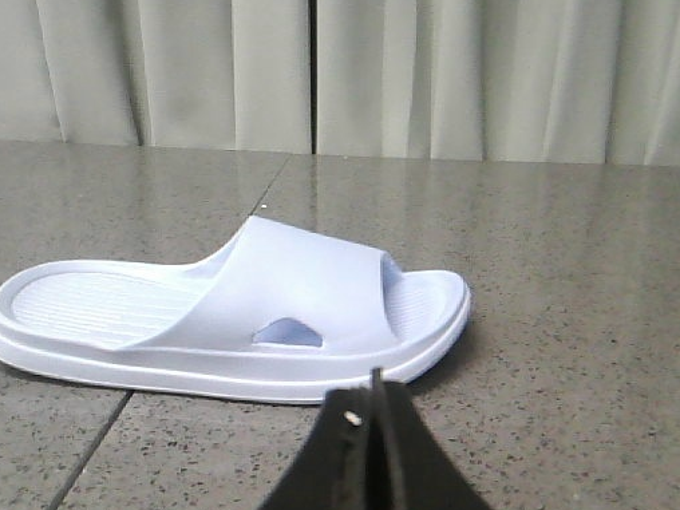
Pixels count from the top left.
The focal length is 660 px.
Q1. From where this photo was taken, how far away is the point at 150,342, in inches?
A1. 11.5 in

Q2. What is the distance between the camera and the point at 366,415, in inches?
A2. 3.9 in

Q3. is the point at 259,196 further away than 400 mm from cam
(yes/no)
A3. yes

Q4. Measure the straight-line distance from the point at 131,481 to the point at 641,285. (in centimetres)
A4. 32.7 cm

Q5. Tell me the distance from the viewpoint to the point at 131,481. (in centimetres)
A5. 24.8 cm

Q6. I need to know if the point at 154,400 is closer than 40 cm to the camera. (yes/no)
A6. yes

